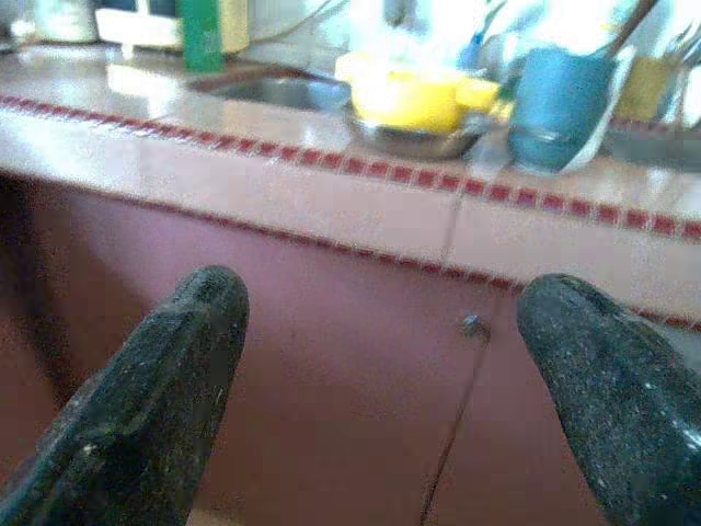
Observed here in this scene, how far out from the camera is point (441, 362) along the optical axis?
49.7 centimetres

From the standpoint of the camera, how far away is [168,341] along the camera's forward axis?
69 mm

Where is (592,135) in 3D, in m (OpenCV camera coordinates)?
(0.203, -0.107, 0.367)

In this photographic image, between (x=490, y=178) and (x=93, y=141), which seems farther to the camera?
(x=93, y=141)

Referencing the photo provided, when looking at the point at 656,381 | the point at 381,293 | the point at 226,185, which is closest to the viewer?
the point at 656,381

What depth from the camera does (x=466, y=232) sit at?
0.356 m

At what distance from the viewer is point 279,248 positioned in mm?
483

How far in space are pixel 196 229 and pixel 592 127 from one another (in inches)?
16.15

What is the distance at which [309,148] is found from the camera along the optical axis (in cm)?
38.1

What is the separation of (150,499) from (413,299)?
41.6 centimetres

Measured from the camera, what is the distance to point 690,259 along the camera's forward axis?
0.316 m

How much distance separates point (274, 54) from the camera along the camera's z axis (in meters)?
0.893

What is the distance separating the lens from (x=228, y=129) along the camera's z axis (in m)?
0.409

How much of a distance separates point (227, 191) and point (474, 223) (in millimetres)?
219

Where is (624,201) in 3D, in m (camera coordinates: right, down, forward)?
(0.217, -0.048, 0.345)

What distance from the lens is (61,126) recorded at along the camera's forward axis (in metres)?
0.420

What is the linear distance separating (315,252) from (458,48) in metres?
0.506

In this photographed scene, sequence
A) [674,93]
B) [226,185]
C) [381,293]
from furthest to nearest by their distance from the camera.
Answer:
[674,93] > [381,293] > [226,185]

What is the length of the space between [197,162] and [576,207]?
320 millimetres

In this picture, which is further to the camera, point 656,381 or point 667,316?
point 667,316

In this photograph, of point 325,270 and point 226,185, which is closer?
point 226,185

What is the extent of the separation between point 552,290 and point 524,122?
0.335 meters

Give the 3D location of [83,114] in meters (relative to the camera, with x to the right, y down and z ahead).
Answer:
(-0.255, -0.141, 0.419)
